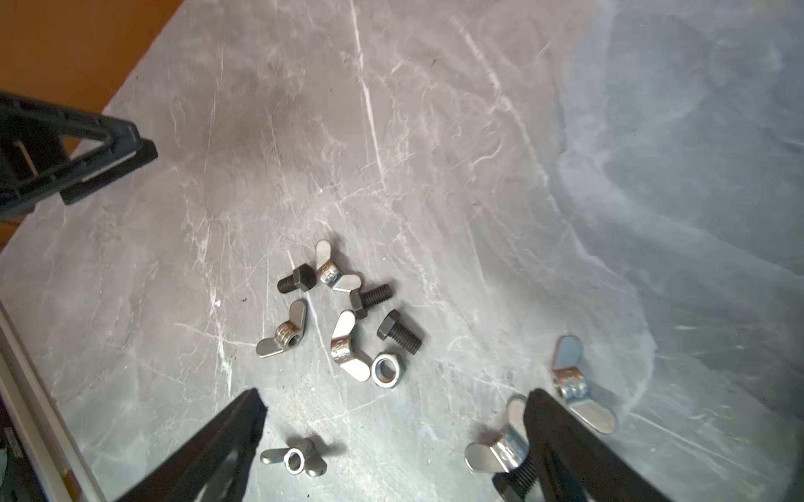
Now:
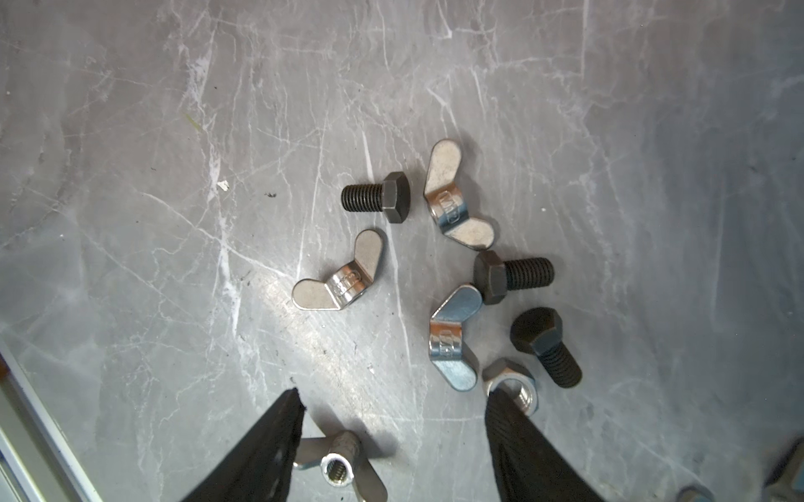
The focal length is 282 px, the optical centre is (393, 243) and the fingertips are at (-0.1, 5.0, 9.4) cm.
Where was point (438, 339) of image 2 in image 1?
[336, 348]
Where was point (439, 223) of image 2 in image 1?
[327, 283]
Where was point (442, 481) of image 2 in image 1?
[368, 454]
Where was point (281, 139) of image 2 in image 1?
[246, 267]
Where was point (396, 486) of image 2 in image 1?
[341, 469]
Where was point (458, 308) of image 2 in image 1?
[344, 327]
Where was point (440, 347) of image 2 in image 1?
[337, 352]
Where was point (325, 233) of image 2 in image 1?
[275, 311]
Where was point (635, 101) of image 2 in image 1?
[412, 192]
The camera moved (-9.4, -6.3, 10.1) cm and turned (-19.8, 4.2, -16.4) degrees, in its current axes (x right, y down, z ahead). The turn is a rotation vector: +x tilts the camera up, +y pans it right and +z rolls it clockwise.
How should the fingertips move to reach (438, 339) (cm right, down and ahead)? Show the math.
Match in image 1: (336, 348)
Lens distortion: small
With the camera's turn undone = (336, 348) rotated by (19.8, -4.2, 16.4) degrees = (305, 226)
Parallax in x = 305 - 438 = -133 px
Pixels from centre = 305 - 393 = -88 px
Depth = (focal length * move right - pixels from centre * move ahead) / parallax = (282 * (-9.4) - (-88) * 10.1) / (-133) = (-2650.8 - (-888.8)) / (-133) = -1762 / (-133) = 13.2 cm
Right of the camera ~ 2.1 cm
Down from the camera ~ 4.2 cm
Offset = (right, down, depth) - fingertips = (2.1, 4.2, 13.2) - (-0.1, 5.0, 9.4) = (2.2, -0.8, 3.8) cm
Between the fingers? no
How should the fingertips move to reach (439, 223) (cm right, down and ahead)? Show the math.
Match in image 1: (327, 283)
Lens distortion: small
With the camera's turn undone = (327, 283) rotated by (19.8, -4.2, 16.4) degrees = (308, 161)
Parallax in x = 308 - 439 = -131 px
Pixels from centre = 308 - 393 = -85 px
Depth = (focal length * move right - pixels from centre * move ahead) / parallax = (282 * (-9.4) - (-85) * 10.1) / (-131) = (-2650.8 - (-858.5)) / (-131) = -1792.3 / (-131) = 13.7 cm
Right of the camera = (x - centre x) * depth / focal length = (439 - 393) * 13.7 / 282 = 2.2 cm
Down from the camera = (y - centre y) * depth / focal length = (223 - 243) * 13.7 / 282 = -1.0 cm
Offset = (right, down, depth) - fingertips = (2.2, -1.0, 13.7) - (-0.1, 5.0, 9.4) = (2.3, -6.0, 4.3) cm
Between the fingers? no
